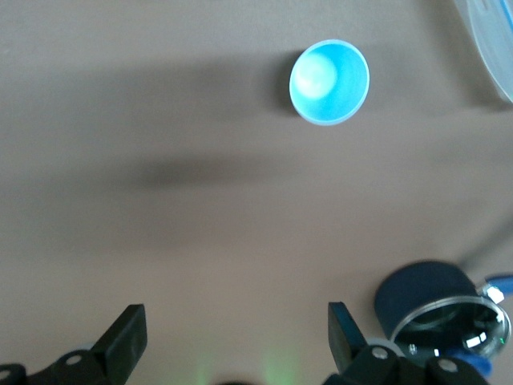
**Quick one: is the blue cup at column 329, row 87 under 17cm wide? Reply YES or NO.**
YES

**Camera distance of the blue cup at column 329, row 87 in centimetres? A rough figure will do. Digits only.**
35

